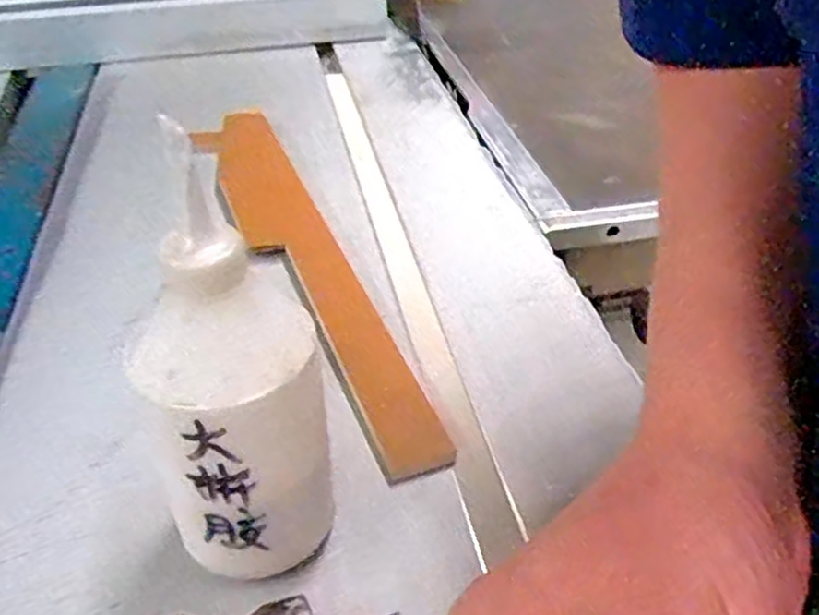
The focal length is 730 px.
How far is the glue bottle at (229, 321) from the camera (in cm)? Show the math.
Edge pixels: (159, 115), (300, 563)
Physical size ≈ 18.0 cm
Size in the image = √((300 − 159)² + (563 − 115)²) = 470 px
Depth = focal length × physical size / size in the image = 730 × 18.0 / 470 = 28.0 cm
